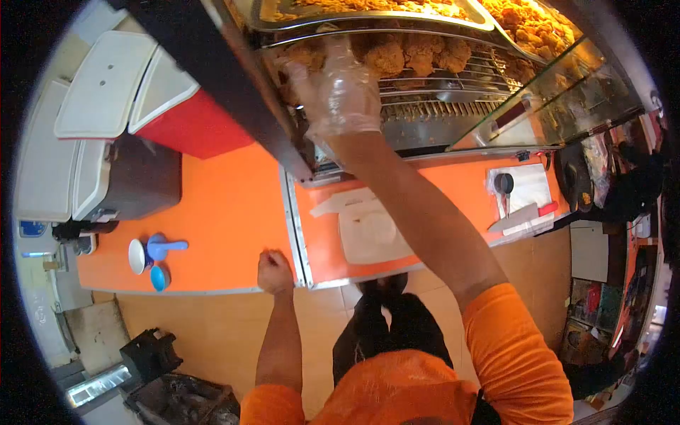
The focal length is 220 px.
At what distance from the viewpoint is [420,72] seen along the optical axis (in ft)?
0.85

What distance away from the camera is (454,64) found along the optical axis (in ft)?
0.80

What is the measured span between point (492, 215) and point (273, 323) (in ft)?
2.18

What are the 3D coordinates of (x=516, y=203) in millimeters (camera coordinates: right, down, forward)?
(539, -35, 540)

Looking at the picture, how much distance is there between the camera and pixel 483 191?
569 mm

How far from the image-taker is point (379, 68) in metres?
0.23

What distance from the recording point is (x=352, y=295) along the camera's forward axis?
4.597 feet

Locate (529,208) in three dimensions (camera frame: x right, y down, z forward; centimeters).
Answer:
(61.0, -2.0, 54.0)

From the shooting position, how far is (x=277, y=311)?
442 mm

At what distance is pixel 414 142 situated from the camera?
0.43m

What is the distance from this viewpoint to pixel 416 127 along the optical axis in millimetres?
444

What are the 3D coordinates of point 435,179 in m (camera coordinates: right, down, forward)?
(0.262, -0.104, 0.603)

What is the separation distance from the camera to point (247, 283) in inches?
23.02
